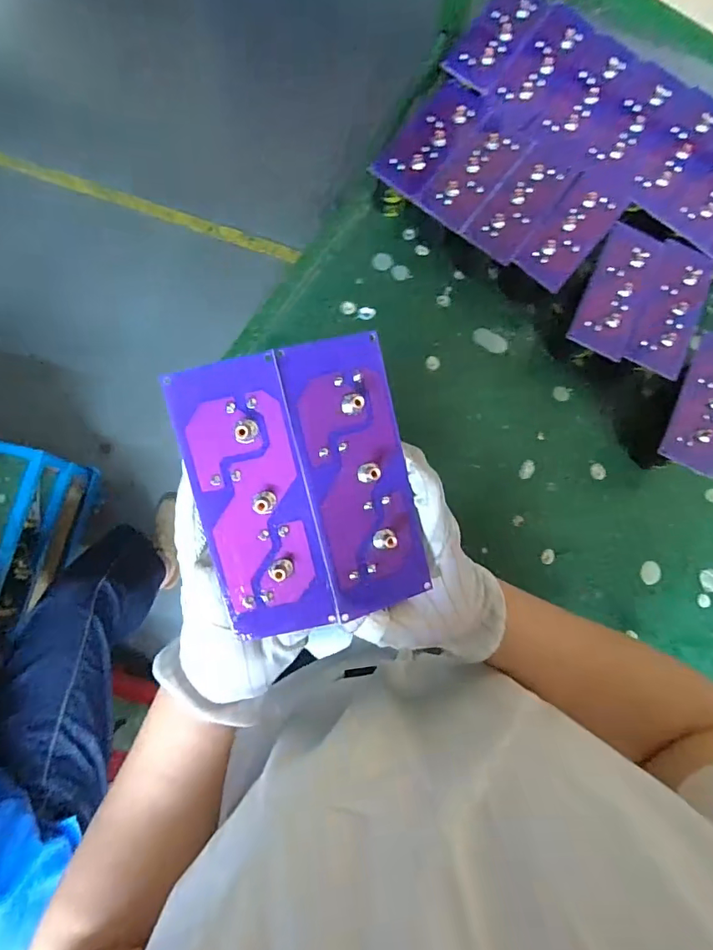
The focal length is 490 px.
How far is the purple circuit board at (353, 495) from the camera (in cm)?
24.7
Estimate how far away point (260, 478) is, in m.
0.24
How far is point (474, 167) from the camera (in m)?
0.48
